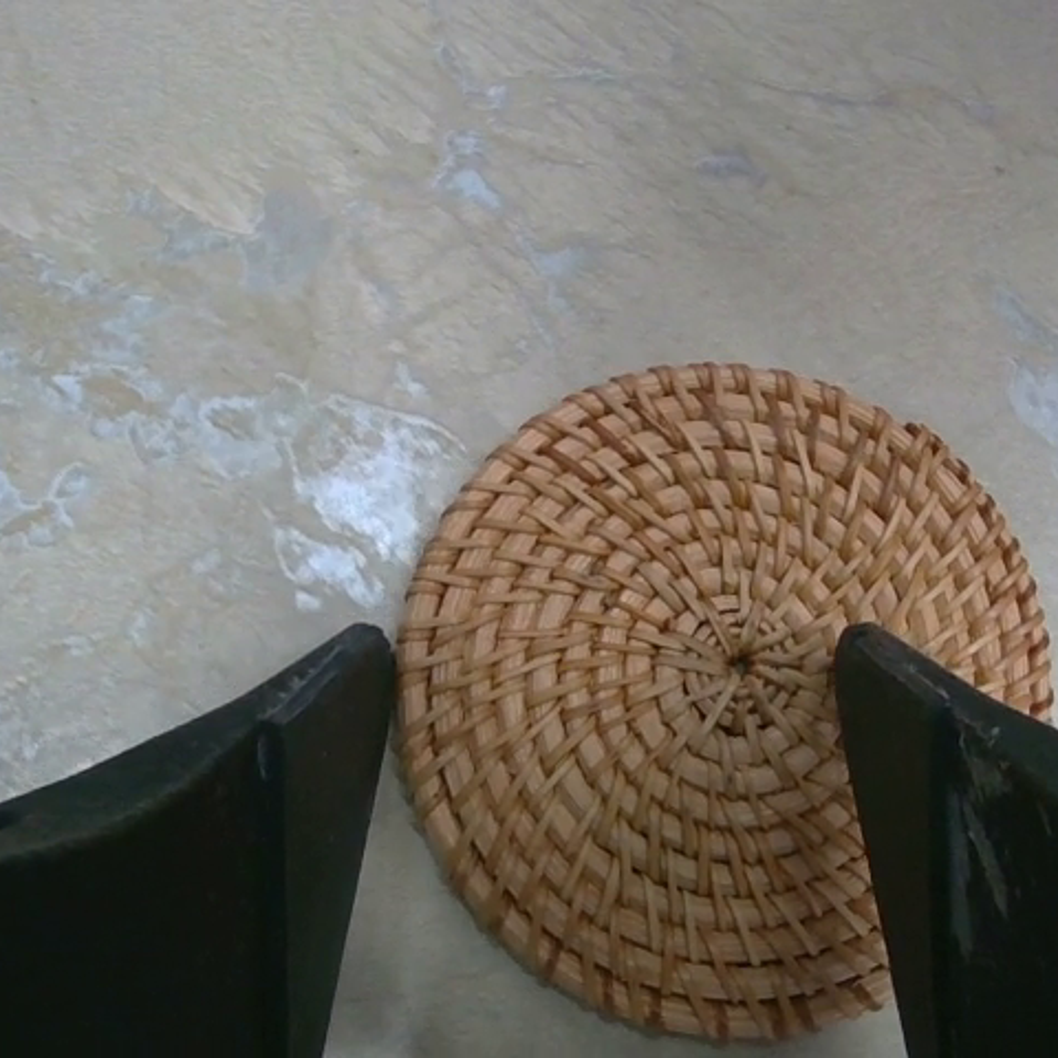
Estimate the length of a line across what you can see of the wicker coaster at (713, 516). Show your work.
Physical size ~ 10.7 cm
Edge pixels: (544, 976), (862, 404)
Size in pixels = sqrt((862 - 544)**2 + (976 - 404)**2) = 654 px
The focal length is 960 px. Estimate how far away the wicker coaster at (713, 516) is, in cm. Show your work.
Depth = focal length * physical size / size in pixels = 960 * 10.7 / 654 = 15.7 cm
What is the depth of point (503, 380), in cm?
16.5
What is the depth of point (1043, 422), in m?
0.172
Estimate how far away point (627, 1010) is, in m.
0.144
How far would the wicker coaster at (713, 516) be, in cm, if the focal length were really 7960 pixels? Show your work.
Depth = focal length * physical size / size in pixels = 7960 * 10.7 / 654 = 130.2 cm
